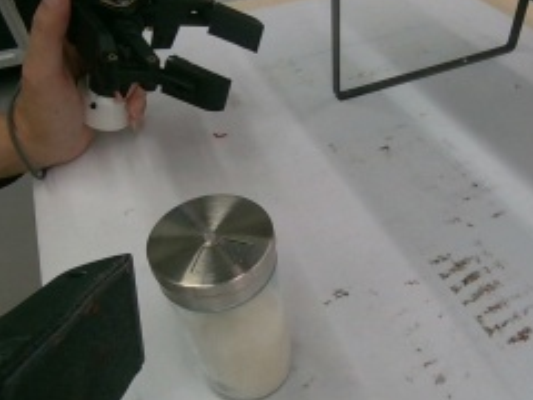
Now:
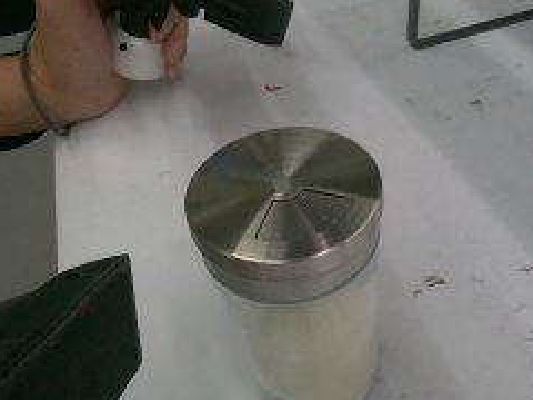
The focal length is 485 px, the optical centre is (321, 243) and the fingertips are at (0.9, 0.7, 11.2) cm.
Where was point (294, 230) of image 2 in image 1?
[219, 265]
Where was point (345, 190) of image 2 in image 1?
[250, 237]
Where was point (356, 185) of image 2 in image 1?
[257, 234]
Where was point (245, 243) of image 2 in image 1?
[187, 275]
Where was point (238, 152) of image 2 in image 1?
[182, 213]
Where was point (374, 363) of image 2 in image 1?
[289, 355]
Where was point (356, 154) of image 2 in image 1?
[257, 213]
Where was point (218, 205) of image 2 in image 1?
[168, 248]
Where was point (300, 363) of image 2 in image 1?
[230, 354]
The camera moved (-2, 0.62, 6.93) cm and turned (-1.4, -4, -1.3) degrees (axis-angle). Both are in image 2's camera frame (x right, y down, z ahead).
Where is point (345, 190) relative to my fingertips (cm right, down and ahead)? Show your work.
In image 1: (250, 237)
Lens distortion: small
Corrected for the turn = (250, 237) rotated by (1.4, 4, 1.3) degrees = (285, 224)
Shift in x = 285 − 345 = -60 px
Pixels from centre = 285 − 321 = -36 px
Depth = (focal length × move right − pixels from centre × move ahead) ÷ shift = (485 × (-2) − (-36) × 6.93) ÷ (-60) = (-970 − (-249.48)) ÷ (-60) = -720.52 ÷ (-60) = 12.0 cm
Right of the camera = (x − centre x) × depth ÷ focal length = (345 − 321) × 12.0 ÷ 485 = 0.6 cm
Down from the camera = (y − centre y) × depth ÷ focal length = (190 − 243) × 12.0 ÷ 485 = -1.3 cm
From the fingertips = (right, down, depth) − fingertips = (0.6, -1.3, 12.0) − (0.9, 0.7, 11.2) = (-0.3, -2.0, 0.8) cm
If I closed now, would that point be between the fingertips? maybe
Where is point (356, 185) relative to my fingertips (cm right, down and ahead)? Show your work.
In image 1: (257, 234)
Lens distortion: small
Corrected for the turn = (257, 234) rotated by (1.4, 4, 1.3) degrees = (292, 221)
Shift in x = 292 − 356 = -64 px
Pixels from centre = 292 − 321 = -29 px
Depth = (focal length × move right − pixels from centre × move ahead) ÷ shift = (485 × (-2) − (-29) × 6.93) ÷ (-64) = (-970 − (-200.97)) ÷ (-64) = -769.03 ÷ (-64) = 12.0 cm
Right of the camera = (x − centre x) × depth ÷ focal length = (356 − 321) × 12.0 ÷ 485 = 0.9 cm
Down from the camera = (y − centre y) × depth ÷ focal length = (185 − 243) × 12.0 ÷ 485 = -1.4 cm
From the fingertips = (right, down, depth) − fingertips = (0.9, -1.4, 12.0) − (0.9, 0.7, 11.2) = (0.0, -2.1, 0.8) cm
If I closed now, would that point be between the fingertips? maybe
